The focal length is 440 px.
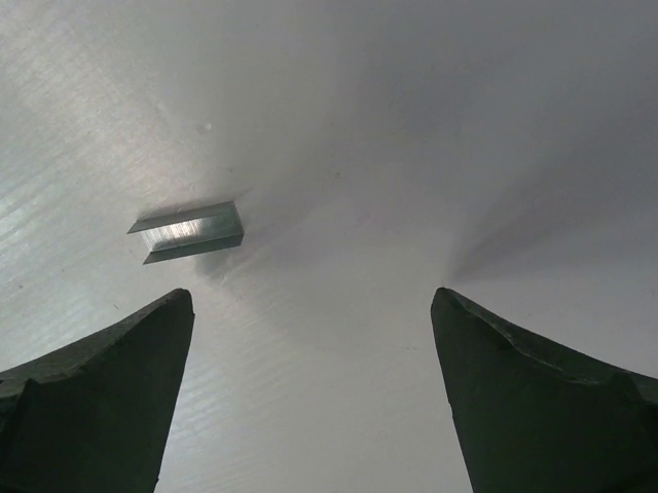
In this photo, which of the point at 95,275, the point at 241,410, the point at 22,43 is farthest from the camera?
the point at 241,410

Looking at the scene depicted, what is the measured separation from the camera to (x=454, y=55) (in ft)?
0.390

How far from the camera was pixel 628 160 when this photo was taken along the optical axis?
0.440 ft

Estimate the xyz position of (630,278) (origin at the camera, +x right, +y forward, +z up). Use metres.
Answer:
(0.106, 0.157, -0.011)

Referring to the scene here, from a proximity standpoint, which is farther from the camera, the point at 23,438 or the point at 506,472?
the point at 506,472

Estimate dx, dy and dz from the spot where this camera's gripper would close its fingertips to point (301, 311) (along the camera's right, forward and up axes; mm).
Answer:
(-4, 16, -7)

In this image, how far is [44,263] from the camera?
154 millimetres

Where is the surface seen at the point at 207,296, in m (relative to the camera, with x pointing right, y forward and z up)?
(-0.045, 0.162, -0.018)

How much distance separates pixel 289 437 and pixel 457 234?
125 millimetres

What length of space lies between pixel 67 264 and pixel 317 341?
0.096m

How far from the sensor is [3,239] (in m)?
0.149

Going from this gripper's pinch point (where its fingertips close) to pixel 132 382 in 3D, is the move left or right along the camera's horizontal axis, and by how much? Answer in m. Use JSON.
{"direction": "left", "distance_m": 0.038}

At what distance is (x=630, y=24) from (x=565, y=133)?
1.17 inches

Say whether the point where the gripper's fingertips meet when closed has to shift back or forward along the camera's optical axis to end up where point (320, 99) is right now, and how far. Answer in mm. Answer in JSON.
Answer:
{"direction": "back", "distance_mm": 24}

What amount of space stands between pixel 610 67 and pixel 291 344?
0.450ft

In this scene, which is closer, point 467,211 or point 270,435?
point 467,211

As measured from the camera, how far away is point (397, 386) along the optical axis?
0.187m

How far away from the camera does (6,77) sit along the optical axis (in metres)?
0.121

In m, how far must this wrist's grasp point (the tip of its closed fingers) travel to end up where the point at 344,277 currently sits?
0.015

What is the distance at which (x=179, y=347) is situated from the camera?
132 mm

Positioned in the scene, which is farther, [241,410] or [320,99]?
[241,410]

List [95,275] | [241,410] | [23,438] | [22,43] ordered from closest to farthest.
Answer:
[23,438]
[22,43]
[95,275]
[241,410]

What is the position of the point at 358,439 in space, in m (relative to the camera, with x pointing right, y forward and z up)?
(0.013, 0.205, -0.090)

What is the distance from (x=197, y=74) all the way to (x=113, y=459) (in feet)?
0.320

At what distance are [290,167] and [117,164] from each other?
2.12 inches

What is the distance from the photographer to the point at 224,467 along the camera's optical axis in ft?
0.718

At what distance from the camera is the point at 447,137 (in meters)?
0.131
